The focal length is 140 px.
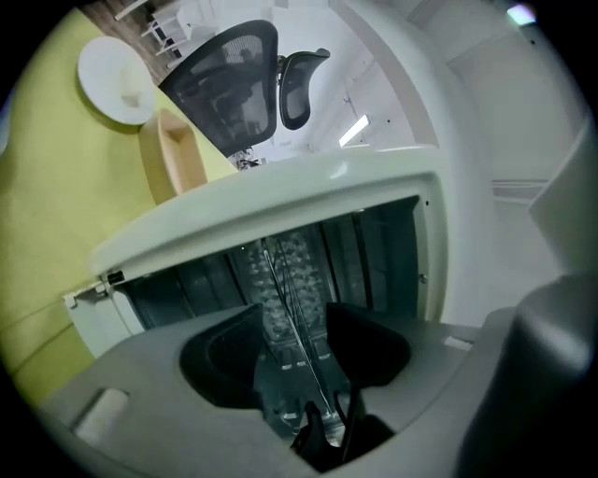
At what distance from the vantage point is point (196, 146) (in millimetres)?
211

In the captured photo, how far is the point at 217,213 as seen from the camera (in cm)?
5.0

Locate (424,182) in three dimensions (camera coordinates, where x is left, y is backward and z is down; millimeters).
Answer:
(-74, -63, -32)

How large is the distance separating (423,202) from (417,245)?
0.030m

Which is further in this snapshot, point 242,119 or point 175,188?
point 242,119

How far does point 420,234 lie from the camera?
0.075 metres

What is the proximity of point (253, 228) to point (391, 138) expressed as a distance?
11.444ft

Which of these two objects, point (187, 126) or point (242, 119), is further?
point (242, 119)

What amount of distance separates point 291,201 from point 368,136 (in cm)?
386.5

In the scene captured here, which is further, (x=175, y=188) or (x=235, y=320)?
(x=175, y=188)

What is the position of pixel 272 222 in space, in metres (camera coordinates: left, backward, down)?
(0.010, -0.057, -0.006)

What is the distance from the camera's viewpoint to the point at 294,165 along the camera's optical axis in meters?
0.051

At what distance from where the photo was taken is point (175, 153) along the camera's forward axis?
0.192 metres

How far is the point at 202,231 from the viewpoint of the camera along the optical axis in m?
0.051

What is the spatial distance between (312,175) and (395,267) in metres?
0.107

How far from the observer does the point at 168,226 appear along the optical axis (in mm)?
48

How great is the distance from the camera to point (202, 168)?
226 mm
